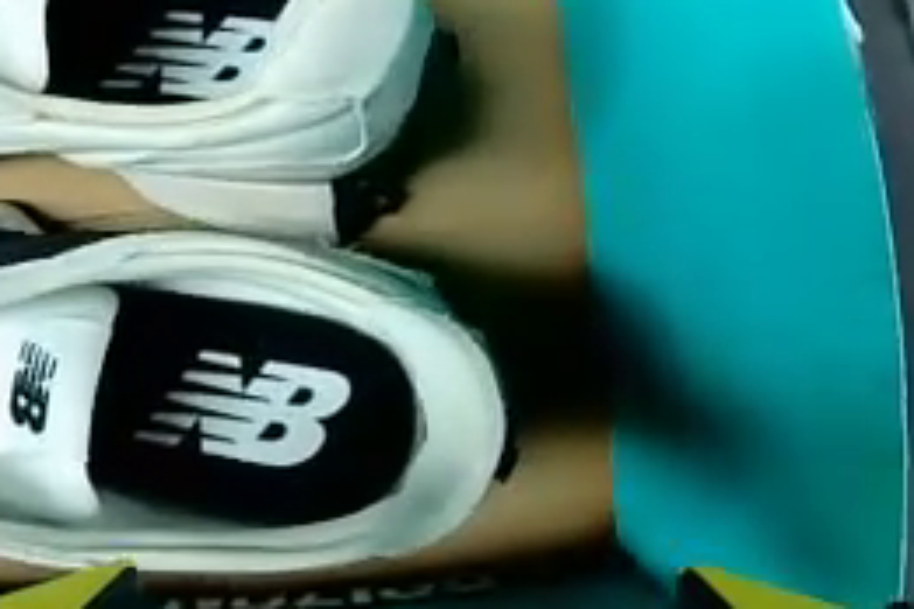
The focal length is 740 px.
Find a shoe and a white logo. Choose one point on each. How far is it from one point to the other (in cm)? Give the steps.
Shoe: at (169, 400), depth: about 19.8 cm
White logo: at (264, 418), depth: about 19.9 cm
Difference in the image plane: about 2.8 cm
Depth difference = 19.9 - 19.8 = 0.1 cm
Total distance = sqrt(difference in the image plane^2 + depth difference^2) = sqrt(2.8^2 + 0.1^2) = 2.8 cm
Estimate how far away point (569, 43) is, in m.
0.253
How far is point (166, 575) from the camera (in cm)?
23.4
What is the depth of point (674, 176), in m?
0.188
